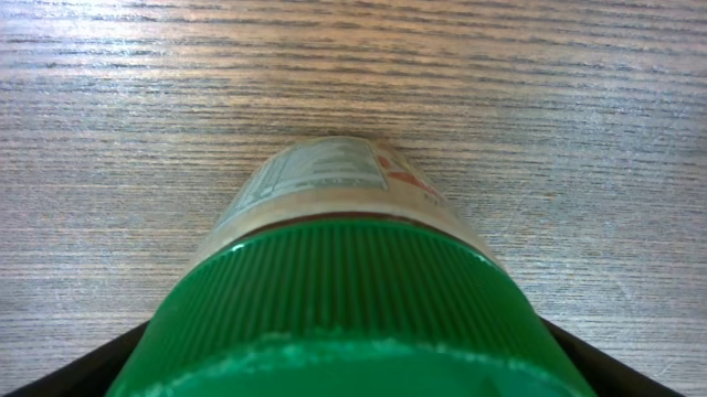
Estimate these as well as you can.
What's the depth of point column 444, row 146 in this frame?
=> 4.3 inches
What's the z-distance of point column 212, row 108 from the camera?
=> 4.1 inches
2 inches — is point column 387, row 151 closer than that to the camera? (Y/N)
=> N
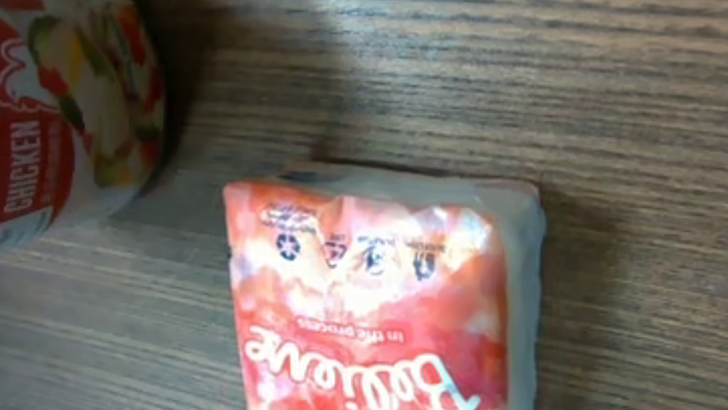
What's the depth of point column 186, row 128 in this frame?
=> 6.1 inches
What's the z-distance of point column 468, row 168 from the camera?
=> 4.9 inches
3.1 inches — is point column 230, row 47 closer than that to the camera? (Y/N)
=> N
